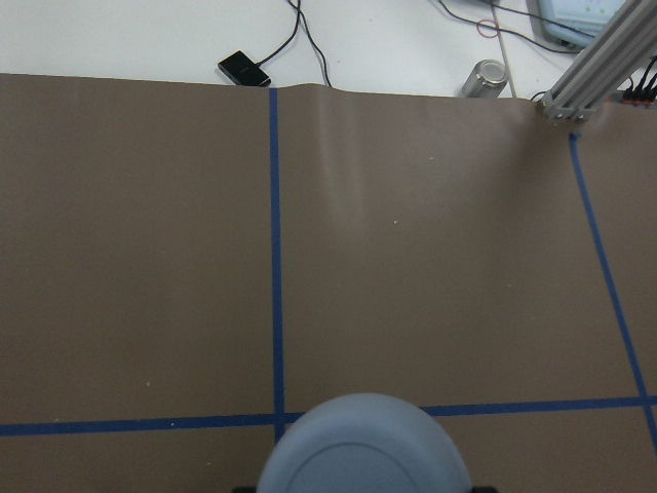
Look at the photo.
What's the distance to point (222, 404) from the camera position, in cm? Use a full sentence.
Along the camera's viewing axis, point (222, 404) is 44.6 centimeters out.
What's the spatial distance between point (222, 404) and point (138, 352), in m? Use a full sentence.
The distance separating point (222, 404) and point (138, 352) is roughly 0.095 meters.
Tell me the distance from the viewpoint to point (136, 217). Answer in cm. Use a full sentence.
Relative to the camera, point (136, 217) sits at a depth of 50.8 centimeters.
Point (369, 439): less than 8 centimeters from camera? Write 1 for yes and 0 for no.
0
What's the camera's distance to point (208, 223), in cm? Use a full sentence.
In this image, the depth of point (208, 223) is roughly 51.6 centimeters.
